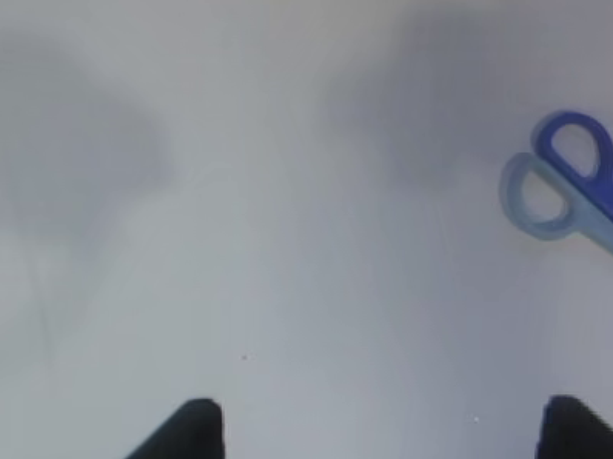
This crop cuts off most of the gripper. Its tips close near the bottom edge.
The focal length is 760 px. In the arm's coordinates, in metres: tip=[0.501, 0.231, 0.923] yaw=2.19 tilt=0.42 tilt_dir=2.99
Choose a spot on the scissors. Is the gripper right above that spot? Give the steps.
Scissors: at (595, 213)
Going straight down, the gripper lands at: (248, 309)
Offset right in the picture ≈ 0.136 m
Offset up in the picture ≈ 0.034 m
Picture right, in the arm's axes = (cos(yaw), sin(yaw)) = (cos(2.19), sin(2.19)) = (-0.580, 0.814)
Picture up, in the arm's axes = (-sin(yaw), cos(yaw)) = (-0.814, -0.580)
Move = offset right × picture right + offset up × picture up = 0.136 × (-0.580, 0.814) + 0.034 × (-0.814, -0.580) = (-0.107, 0.091) m
Goal = tip + move = (0.501, 0.231) + (-0.107, 0.091) = (0.394, 0.322) m
Distance to move = √((-0.107)² + 0.091²) = 0.140 m
Lined up (within 0.02 m)? 0.140 ≥ 0.02, so no
